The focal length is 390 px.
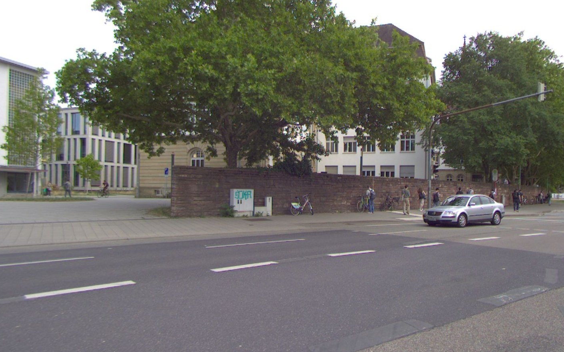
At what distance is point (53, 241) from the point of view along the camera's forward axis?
35.6ft

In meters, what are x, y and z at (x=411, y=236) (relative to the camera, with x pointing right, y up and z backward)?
(3.80, -1.72, -11.37)

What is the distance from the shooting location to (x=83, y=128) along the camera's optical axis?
62151 mm

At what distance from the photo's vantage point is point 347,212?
21234mm

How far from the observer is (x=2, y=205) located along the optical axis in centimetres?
1903

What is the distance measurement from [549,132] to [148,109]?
110 ft

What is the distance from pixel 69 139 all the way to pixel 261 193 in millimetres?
53047

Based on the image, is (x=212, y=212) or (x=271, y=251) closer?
(x=271, y=251)

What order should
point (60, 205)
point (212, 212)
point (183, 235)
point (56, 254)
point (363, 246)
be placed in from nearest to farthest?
1. point (56, 254)
2. point (363, 246)
3. point (183, 235)
4. point (212, 212)
5. point (60, 205)

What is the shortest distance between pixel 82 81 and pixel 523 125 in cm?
3377

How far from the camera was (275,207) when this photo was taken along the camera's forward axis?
21499 millimetres

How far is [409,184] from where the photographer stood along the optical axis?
29.0 m

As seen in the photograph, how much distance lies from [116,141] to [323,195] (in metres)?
53.4

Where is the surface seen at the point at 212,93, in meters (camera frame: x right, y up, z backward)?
(-2.77, 3.18, -16.06)

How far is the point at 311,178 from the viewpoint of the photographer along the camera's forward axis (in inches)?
908

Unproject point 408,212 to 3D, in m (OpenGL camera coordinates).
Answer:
(7.56, -2.08, -23.14)

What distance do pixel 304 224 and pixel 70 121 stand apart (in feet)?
195

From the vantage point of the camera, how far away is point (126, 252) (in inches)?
347

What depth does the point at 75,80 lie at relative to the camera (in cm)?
1794

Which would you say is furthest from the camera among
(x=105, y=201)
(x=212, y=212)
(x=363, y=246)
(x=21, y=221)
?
(x=105, y=201)

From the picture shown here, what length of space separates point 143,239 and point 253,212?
8.86 metres

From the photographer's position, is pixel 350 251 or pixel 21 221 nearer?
pixel 350 251
